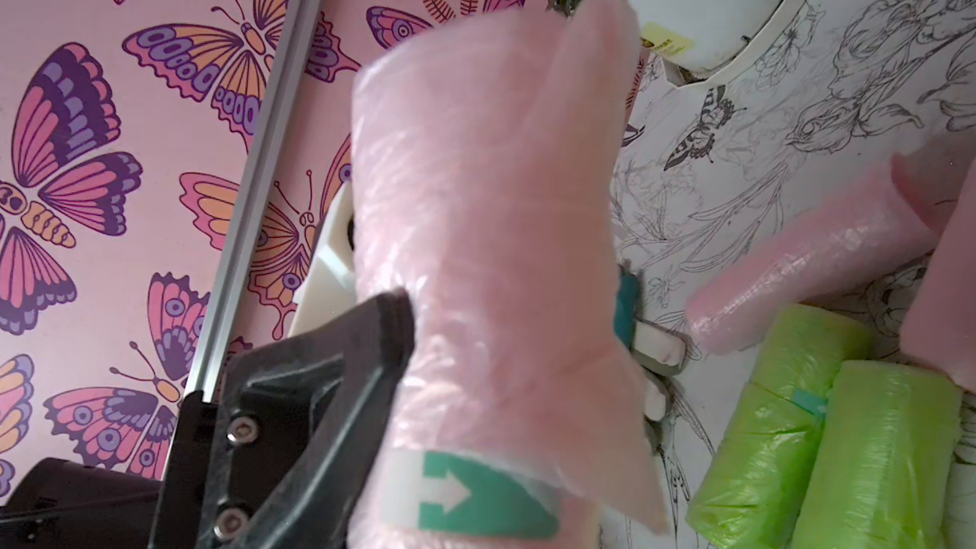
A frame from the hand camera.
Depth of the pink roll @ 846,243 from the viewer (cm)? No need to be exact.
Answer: 27cm
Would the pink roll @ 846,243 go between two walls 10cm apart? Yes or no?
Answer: yes
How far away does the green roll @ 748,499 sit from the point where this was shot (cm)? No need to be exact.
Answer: 28cm
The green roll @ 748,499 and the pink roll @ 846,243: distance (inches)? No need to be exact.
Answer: 6in
